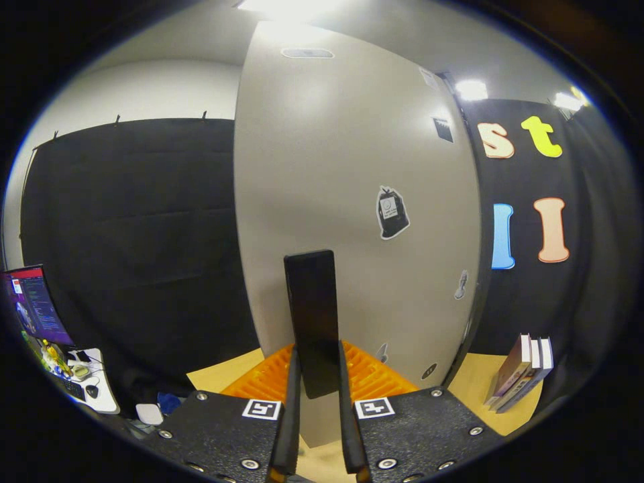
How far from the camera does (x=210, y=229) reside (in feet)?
3.325

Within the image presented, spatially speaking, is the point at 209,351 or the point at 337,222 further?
the point at 209,351

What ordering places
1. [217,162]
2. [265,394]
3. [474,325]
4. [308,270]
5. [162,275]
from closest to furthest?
[265,394] → [308,270] → [474,325] → [162,275] → [217,162]

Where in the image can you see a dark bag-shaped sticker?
(392,212)

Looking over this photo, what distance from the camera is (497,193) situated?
67.3 centimetres

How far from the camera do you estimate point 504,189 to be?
2.118 ft

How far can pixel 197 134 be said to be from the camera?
3.113 feet

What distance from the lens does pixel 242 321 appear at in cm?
106.9

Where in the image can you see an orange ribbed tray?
[370, 379]

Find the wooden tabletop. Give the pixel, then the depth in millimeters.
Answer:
[477, 382], 423 millimeters

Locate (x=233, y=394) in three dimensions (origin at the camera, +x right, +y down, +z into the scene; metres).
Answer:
(-0.042, 0.082, 0.073)

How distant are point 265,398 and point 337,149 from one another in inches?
7.27

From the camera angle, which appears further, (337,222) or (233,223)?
(233,223)

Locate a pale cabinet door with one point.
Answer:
(350,201)

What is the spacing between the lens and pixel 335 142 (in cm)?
15.0

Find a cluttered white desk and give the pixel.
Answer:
(102,396)

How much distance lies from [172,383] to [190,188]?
121.2 centimetres

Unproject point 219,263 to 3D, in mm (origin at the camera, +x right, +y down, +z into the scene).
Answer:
(-523, 127, 1027)

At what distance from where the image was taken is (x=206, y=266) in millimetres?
983

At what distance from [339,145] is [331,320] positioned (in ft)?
0.470

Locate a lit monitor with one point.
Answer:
(36, 305)

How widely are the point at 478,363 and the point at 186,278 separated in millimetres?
1322

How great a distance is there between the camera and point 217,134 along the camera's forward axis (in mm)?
1030
